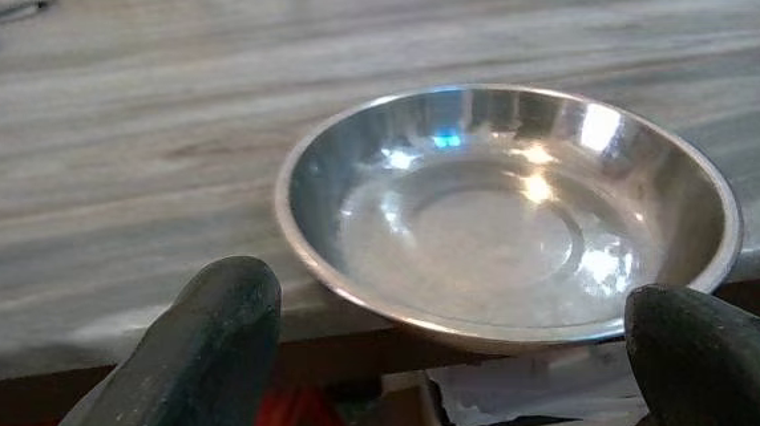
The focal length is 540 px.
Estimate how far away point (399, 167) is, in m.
0.246
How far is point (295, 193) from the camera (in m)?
0.198
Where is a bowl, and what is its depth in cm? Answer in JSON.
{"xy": [494, 216], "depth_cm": 22.0}
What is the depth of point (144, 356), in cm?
6.8
